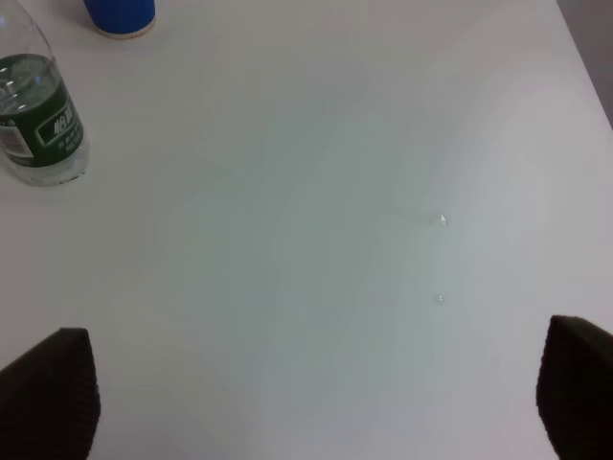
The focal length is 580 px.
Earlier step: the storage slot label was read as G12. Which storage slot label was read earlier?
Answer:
G12
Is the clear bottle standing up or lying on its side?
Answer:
Standing upright
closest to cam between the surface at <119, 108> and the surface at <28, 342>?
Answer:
the surface at <28, 342>
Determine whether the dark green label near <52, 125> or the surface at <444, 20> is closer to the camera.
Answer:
the dark green label near <52, 125>
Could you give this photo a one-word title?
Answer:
Tabletop
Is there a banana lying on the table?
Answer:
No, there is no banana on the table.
